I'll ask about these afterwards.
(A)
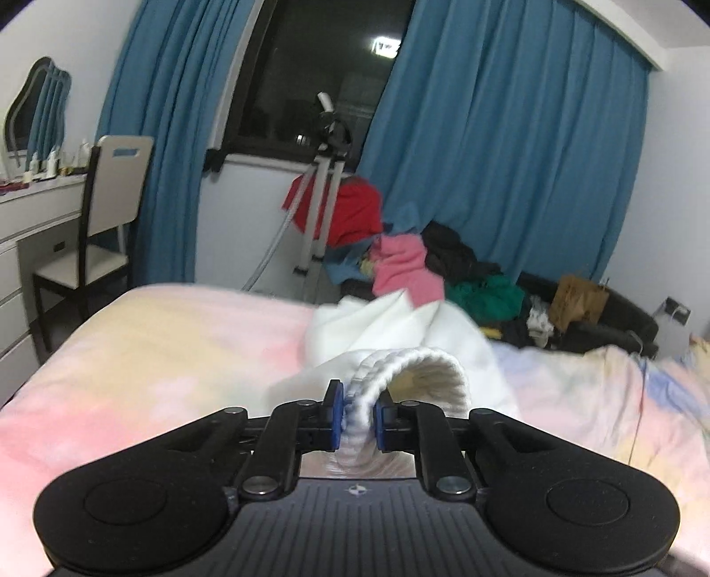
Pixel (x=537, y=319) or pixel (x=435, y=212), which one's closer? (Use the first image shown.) pixel (x=537, y=319)
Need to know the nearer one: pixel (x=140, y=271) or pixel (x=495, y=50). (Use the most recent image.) pixel (x=495, y=50)
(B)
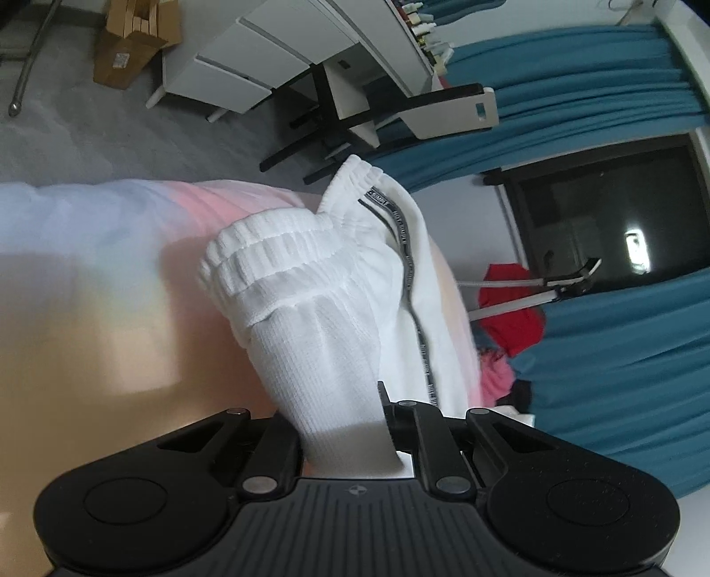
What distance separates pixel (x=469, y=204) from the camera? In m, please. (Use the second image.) 1.76 m
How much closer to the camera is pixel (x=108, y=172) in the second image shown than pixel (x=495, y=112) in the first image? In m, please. 0.70 m
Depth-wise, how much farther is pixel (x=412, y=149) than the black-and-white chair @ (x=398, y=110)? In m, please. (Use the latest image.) 0.66 m
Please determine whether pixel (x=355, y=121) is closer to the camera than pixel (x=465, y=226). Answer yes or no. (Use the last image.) yes
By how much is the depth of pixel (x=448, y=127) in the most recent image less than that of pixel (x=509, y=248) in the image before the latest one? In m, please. 0.43 m
